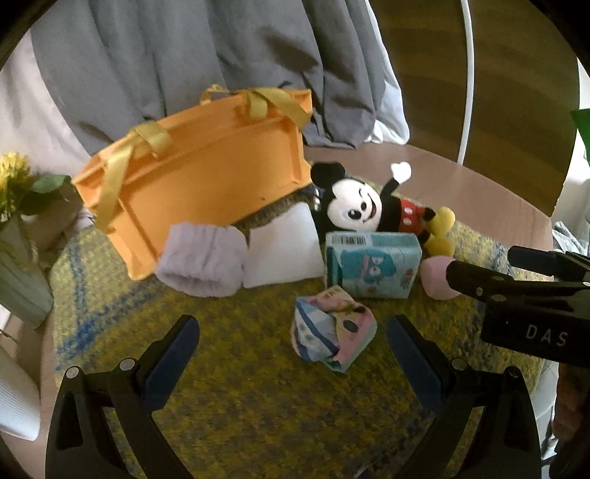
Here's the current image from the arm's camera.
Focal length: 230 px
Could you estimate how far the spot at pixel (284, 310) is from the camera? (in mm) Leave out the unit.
183
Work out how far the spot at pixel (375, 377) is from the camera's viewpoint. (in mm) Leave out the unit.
131
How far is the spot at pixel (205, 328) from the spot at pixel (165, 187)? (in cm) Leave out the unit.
14.2
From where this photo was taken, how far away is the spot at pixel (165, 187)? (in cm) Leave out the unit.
20.1
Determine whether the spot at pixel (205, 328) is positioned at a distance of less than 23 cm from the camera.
yes
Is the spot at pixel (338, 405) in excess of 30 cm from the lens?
no
